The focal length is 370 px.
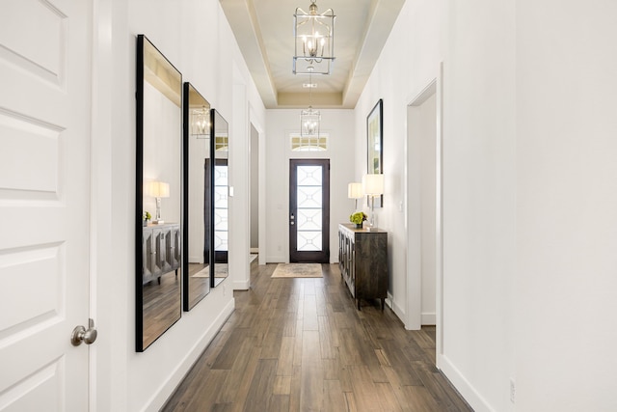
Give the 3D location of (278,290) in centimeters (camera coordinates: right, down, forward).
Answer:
(-43, 121, 529)

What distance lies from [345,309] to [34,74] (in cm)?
383

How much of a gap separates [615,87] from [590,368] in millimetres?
1027

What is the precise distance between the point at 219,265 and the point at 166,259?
135 cm

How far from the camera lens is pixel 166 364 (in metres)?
2.26

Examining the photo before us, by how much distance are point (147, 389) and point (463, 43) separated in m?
2.78

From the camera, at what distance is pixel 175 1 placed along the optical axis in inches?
95.3

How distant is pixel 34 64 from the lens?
3.57 feet

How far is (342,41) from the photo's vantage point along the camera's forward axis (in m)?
5.30

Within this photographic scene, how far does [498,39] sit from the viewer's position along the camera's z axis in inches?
76.2

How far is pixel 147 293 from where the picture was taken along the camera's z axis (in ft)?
6.50

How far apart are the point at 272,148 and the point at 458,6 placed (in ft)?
18.2

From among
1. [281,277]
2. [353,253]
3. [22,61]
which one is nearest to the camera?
[22,61]

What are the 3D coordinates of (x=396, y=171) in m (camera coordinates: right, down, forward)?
(0.98, -0.39, 4.12)

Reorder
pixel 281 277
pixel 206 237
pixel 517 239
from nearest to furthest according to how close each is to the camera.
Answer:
pixel 517 239 < pixel 206 237 < pixel 281 277

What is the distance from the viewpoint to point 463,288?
2.37 metres

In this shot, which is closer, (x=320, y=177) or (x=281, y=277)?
(x=281, y=277)

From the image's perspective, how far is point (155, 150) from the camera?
6.85ft

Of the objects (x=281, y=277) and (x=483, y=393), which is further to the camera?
(x=281, y=277)

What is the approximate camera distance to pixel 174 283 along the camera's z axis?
7.66 ft

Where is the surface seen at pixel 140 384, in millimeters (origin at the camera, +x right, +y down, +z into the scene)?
(-863, 915, 1902)

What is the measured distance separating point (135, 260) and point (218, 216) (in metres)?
1.71

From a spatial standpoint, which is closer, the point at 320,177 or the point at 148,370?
the point at 148,370
